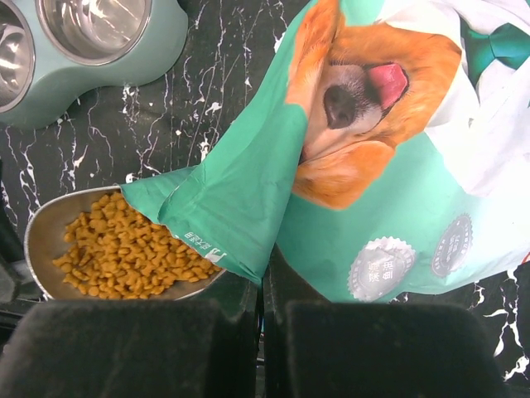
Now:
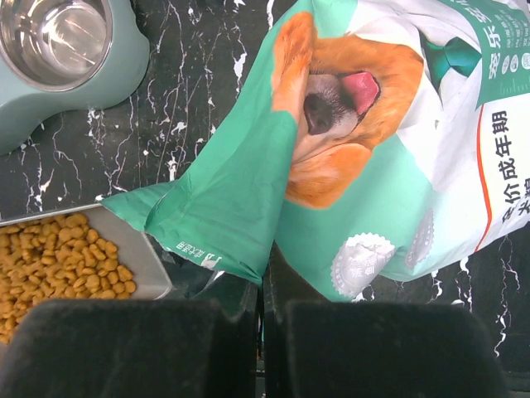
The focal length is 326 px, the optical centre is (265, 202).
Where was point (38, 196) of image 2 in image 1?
[71, 172]
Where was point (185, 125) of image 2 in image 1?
[219, 106]
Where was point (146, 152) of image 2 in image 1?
[178, 133]
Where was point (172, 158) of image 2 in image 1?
[205, 140]
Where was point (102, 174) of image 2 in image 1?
[134, 152]
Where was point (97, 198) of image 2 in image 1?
[127, 177]
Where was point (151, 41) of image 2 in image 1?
[190, 17]
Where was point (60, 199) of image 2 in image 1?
[92, 175]
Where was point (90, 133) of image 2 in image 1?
[124, 110]
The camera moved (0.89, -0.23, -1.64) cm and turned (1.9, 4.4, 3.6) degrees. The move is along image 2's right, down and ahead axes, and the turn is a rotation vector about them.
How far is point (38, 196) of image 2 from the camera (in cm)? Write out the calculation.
Match in image 1: (71, 172)
Lens distortion: small
With the camera's turn undone = (71, 172) rotated by (-1.9, -4.4, -3.6) degrees = (35, 195)
Shift in x = 35 - 38 = -3 px, too small to triangulate
Depth ≈ 42.8 cm
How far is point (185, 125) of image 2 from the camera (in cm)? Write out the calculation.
Match in image 1: (219, 106)
Lens distortion: small
With the camera's turn undone = (219, 106) rotated by (-1.9, -4.4, -3.6) degrees = (188, 120)
Shift in y = 120 - 125 = -5 px, too small to triangulate
Depth ≈ 39.3 cm
